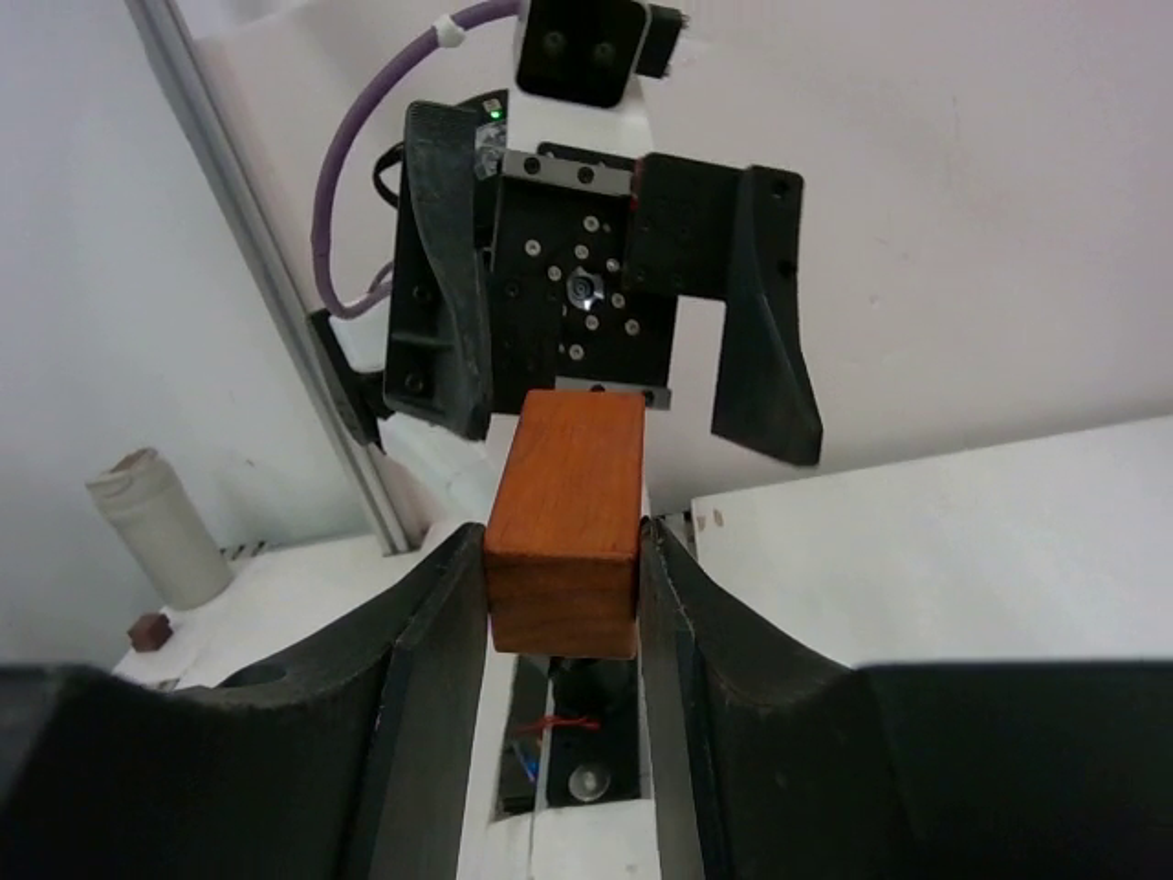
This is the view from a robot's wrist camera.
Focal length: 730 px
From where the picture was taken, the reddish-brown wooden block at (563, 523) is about 14.6 centimetres away.
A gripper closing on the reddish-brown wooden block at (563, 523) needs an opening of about 3.0 centimetres.
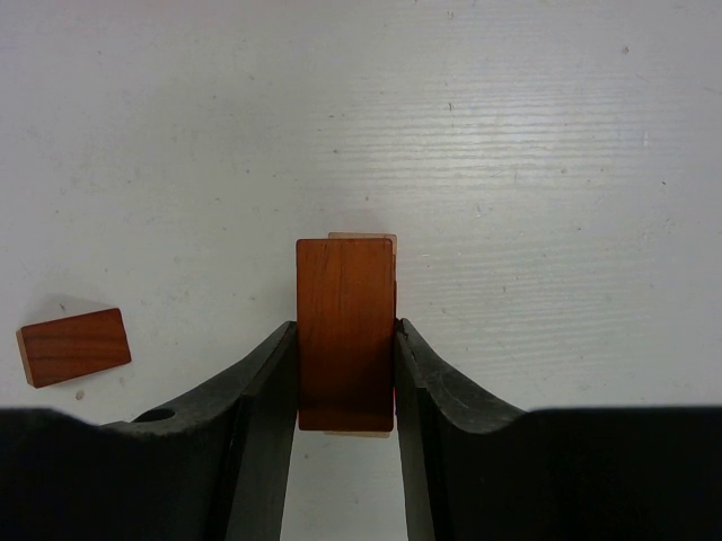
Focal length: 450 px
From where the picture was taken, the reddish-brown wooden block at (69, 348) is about 21.1 centimetres away.
